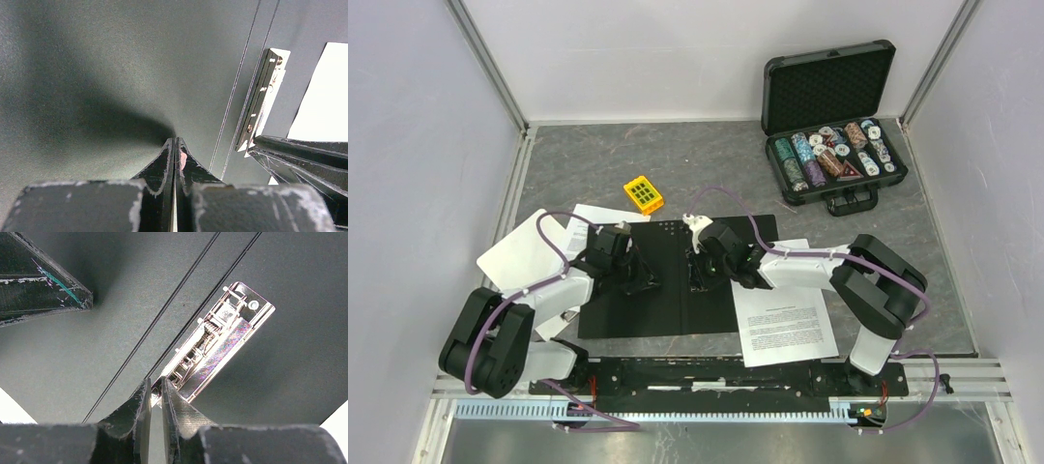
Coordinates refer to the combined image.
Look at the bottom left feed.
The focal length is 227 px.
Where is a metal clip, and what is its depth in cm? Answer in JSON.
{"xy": [215, 344], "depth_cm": 14.6}
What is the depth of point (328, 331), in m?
0.13
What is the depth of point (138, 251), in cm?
15.3
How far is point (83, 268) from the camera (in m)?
0.17
